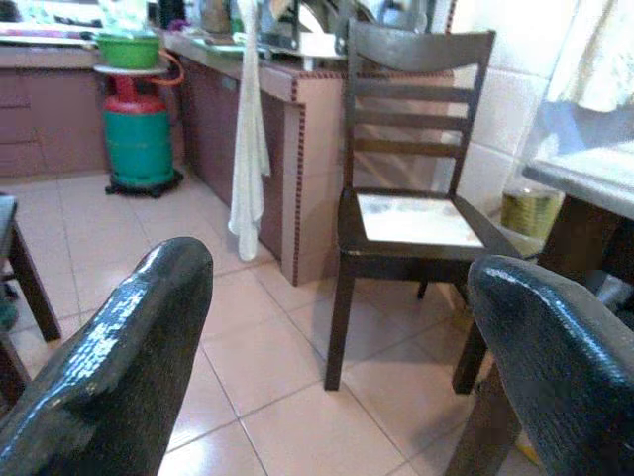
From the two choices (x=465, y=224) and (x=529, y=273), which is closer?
(x=529, y=273)

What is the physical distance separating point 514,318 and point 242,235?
1363mm

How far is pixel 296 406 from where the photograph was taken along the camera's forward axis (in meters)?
0.97

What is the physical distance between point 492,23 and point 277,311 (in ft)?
3.56

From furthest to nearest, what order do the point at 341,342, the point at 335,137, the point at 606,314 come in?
1. the point at 335,137
2. the point at 341,342
3. the point at 606,314

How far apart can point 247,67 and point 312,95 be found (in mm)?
240

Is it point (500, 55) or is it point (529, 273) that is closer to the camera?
point (529, 273)

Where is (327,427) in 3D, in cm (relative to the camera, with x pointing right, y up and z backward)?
(1.5, -45.0, -93.3)

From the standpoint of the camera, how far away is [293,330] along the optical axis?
117.9 centimetres

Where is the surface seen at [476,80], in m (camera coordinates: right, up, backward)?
(0.419, 0.411, -1.084)

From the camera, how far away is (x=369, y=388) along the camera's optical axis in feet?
3.38

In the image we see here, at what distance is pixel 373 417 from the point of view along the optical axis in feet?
3.16

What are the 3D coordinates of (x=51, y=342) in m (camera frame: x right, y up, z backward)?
(-0.719, -0.290, -1.069)

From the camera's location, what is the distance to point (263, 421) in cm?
93.3

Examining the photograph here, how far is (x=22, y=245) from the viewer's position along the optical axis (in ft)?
3.09

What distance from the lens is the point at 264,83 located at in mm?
1185

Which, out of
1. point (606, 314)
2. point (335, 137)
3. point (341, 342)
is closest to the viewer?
point (606, 314)

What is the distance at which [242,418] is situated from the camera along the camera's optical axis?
93.7 centimetres

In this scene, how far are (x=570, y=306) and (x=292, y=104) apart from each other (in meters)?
1.12

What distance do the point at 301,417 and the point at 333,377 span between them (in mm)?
119

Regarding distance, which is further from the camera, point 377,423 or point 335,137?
point 335,137

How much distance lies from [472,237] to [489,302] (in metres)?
0.89

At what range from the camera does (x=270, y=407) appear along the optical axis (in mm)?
966
